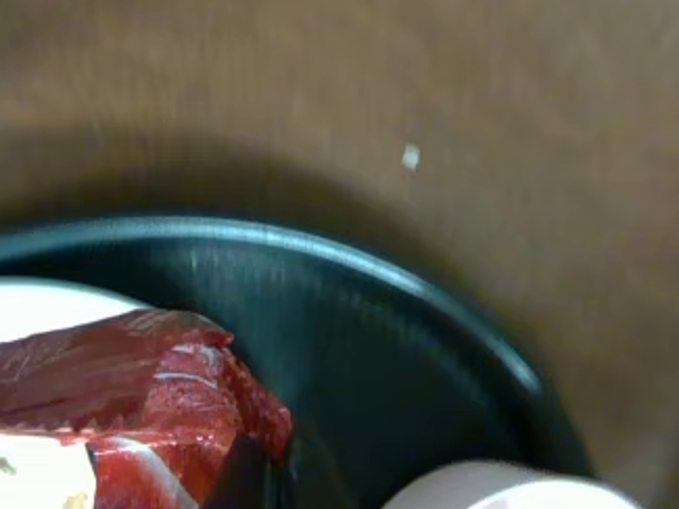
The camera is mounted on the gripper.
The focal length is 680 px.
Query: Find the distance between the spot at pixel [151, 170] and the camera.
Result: ~20.9 cm
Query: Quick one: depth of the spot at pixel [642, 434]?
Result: ~30.4 cm
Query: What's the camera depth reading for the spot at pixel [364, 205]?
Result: ~23.8 cm
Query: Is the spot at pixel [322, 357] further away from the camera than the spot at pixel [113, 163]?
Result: yes
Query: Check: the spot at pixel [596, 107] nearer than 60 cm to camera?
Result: yes
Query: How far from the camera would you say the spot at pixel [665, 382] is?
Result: ~30.4 cm
